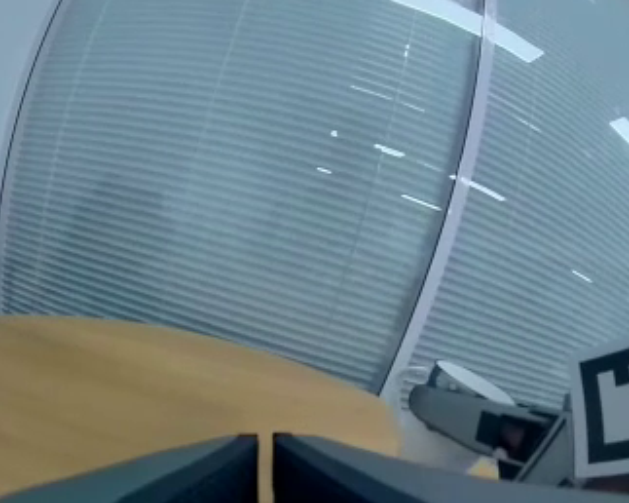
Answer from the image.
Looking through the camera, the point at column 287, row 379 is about 48 centimeters away.
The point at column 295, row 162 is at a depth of 60 centimeters.
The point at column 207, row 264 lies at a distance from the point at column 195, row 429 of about 38 centimeters.
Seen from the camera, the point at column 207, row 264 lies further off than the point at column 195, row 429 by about 32 centimeters.
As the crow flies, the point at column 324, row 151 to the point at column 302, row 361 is 45 centimeters.
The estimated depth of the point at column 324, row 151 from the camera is 61 centimeters.
